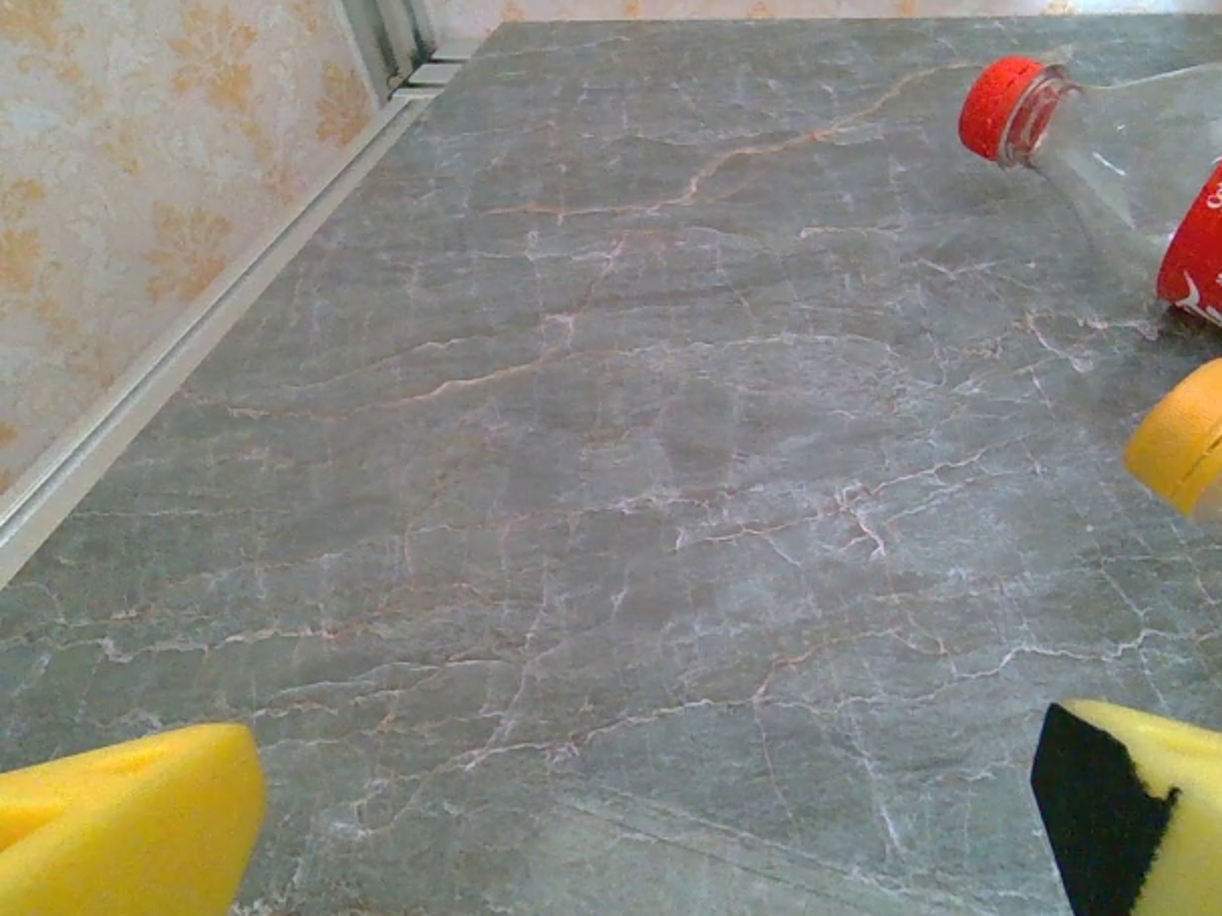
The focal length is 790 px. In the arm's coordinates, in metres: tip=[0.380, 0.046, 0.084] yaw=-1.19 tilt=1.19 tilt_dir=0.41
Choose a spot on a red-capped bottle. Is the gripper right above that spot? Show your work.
Red-capped bottle: pixel (1188, 170)
Going straight down, the gripper lands at: (680, 898)
Offset right in the picture ≈ 0.140 m
Offset up in the picture ≈ 0.154 m
Picture right, in the arm's axes = (cos(yaw), sin(yaw)) = (cos(-1.19), sin(-1.19)) = (0.372, -0.928)
Picture up, in the arm's axes = (-sin(yaw), cos(yaw)) = (0.928, 0.372)
Move = offset right * picture right + offset up * picture up = 0.140 * (0.372, -0.928) + 0.154 * (0.928, 0.372) = (0.195, -0.073) m
Goal = tip + move = (0.380, 0.046) + (0.195, -0.073) = (0.575, -0.027) m
Length of the move = sqrt(0.195^2 + (-0.073)^2) = 0.208 m
Lined up (within 0.02 m)? 0.208 >= 0.02, so no
